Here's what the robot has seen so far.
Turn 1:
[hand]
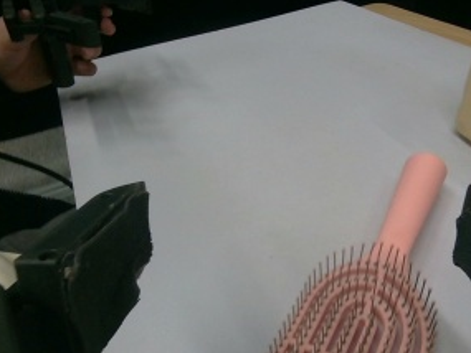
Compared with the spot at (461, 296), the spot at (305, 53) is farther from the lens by 291 mm.
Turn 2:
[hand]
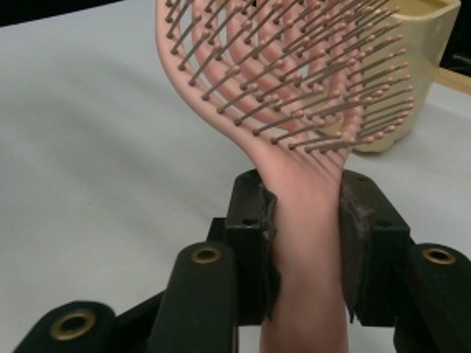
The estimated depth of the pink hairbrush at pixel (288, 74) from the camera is 84 mm.
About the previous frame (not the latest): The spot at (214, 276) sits 235 mm from the camera.
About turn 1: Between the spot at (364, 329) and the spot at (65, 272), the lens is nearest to the spot at (65, 272).
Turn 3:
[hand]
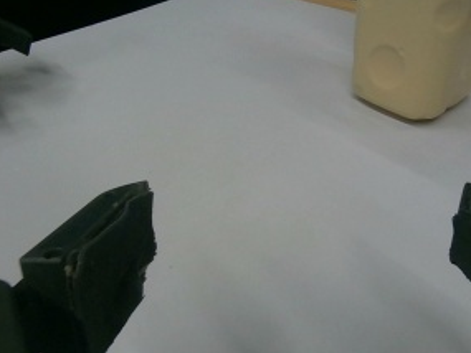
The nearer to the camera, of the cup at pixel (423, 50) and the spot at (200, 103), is the cup at pixel (423, 50).
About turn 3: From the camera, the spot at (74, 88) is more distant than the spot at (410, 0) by 174 mm.
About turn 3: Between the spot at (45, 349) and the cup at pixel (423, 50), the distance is 256 mm.
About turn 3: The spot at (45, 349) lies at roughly 67 mm from the camera.
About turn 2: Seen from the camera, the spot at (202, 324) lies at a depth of 53 mm.
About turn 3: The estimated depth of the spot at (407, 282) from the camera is 176 mm.
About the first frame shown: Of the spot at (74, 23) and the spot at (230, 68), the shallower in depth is the spot at (74, 23).
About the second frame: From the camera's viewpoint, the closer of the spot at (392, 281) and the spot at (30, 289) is the spot at (392, 281).
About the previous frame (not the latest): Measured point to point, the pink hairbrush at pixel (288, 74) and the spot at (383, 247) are 44 mm apart.
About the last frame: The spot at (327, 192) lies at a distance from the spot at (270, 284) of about 77 mm.
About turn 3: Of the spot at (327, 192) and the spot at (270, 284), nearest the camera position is the spot at (270, 284).
